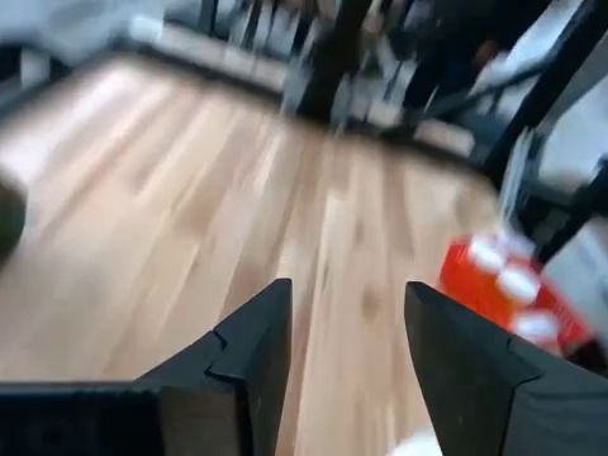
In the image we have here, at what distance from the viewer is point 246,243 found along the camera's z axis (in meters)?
0.47

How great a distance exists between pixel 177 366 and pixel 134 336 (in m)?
0.32

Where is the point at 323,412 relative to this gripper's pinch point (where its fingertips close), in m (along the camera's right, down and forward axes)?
(0.003, 0.137, 0.238)

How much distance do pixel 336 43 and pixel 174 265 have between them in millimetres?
455

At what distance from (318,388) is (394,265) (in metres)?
0.21

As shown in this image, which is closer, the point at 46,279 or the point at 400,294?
the point at 46,279

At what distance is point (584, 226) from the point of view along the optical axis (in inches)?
32.40

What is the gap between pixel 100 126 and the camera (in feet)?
1.82

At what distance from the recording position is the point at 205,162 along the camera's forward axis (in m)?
0.56

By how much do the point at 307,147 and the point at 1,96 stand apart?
0.41m

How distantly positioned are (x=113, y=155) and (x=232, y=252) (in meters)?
0.21

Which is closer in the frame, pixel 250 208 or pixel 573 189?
pixel 250 208

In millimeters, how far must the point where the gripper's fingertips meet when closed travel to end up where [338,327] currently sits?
323

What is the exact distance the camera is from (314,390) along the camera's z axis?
360mm

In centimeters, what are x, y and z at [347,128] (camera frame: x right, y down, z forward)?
(8.2, -18.6, 76.9)

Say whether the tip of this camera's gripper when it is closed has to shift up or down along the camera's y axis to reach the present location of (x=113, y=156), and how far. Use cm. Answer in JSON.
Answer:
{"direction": "up", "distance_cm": 10.9}

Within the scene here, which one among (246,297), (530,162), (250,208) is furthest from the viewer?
(530,162)

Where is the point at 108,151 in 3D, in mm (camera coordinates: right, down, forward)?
(-245, -96, 521)

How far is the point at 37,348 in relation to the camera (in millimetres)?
318

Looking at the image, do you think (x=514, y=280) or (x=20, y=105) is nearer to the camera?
(x=514, y=280)

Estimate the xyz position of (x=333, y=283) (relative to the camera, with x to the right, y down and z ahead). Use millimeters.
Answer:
(34, 63, 465)

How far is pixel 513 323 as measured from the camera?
438 millimetres

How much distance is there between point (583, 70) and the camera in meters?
0.70

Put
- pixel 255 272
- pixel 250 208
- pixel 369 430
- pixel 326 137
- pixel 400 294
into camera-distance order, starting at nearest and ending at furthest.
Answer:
pixel 369 430
pixel 255 272
pixel 400 294
pixel 250 208
pixel 326 137

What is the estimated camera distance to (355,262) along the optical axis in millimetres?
502

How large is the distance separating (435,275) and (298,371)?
9.73 inches

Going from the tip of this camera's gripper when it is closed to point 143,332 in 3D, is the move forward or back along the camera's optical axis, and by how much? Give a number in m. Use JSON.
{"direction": "forward", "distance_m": 0.245}
